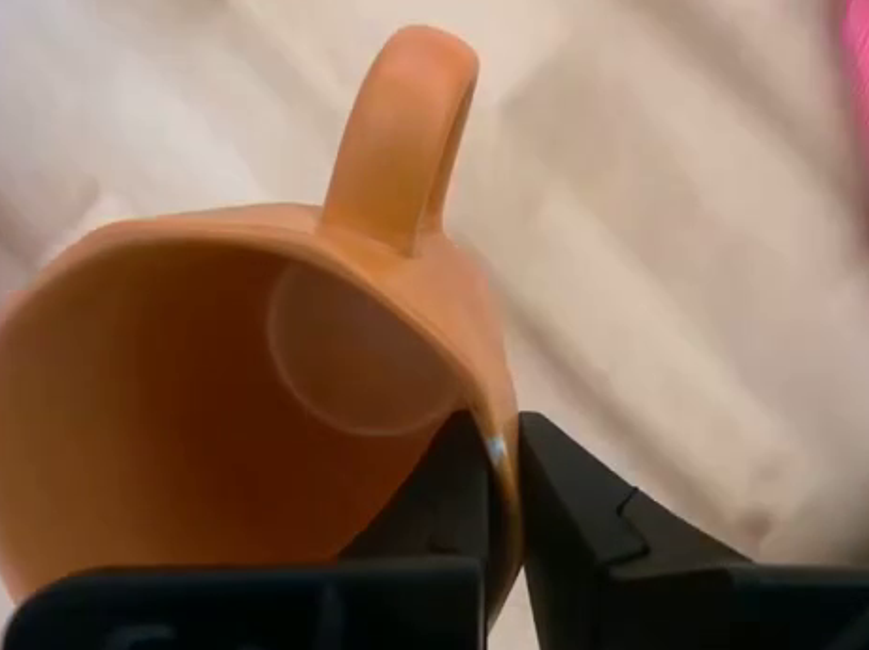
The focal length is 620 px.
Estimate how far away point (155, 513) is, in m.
0.119
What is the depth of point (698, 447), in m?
0.265
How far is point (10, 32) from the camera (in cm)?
24.6
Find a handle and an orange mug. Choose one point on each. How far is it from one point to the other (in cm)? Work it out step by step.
Handle: at (396, 151), depth ≈ 9.7 cm
Orange mug: at (229, 364), depth ≈ 14.2 cm
Difference in the image plane ≈ 5.6 cm
Depth difference = 14.2 - 9.7 = 4.5 cm
Straight-line distance = sqrt(difference in the image plane^2 + depth difference^2) = sqrt(5.6^2 + 4.5^2) = 7.2 cm
